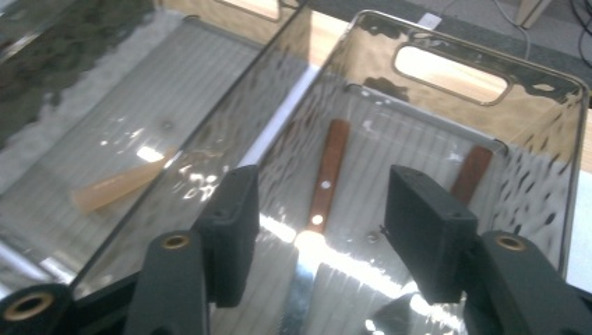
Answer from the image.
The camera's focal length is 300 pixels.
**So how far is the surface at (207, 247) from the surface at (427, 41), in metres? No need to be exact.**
roughly 0.22 m

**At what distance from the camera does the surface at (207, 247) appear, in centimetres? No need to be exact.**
roughly 7 cm

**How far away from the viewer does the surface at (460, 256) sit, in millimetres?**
roughly 70 mm

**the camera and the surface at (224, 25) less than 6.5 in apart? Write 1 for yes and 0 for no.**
0

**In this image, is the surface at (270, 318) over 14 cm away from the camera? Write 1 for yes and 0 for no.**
1

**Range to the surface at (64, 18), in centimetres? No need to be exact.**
roughly 23 cm

